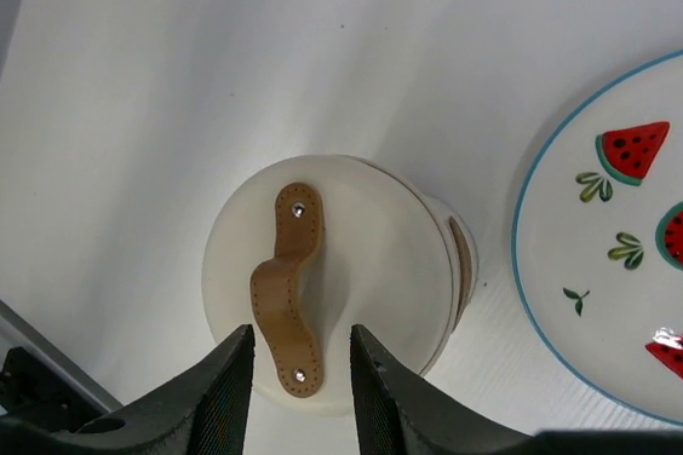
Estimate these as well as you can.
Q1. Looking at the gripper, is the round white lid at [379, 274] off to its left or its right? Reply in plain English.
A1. In the photo, the round white lid at [379, 274] is found to the right of the gripper.

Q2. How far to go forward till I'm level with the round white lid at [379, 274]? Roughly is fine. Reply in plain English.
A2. The along-axis distance from the fingertips to the round white lid at [379, 274] works out to 1 in.

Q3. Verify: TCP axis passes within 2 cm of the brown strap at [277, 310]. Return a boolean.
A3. true

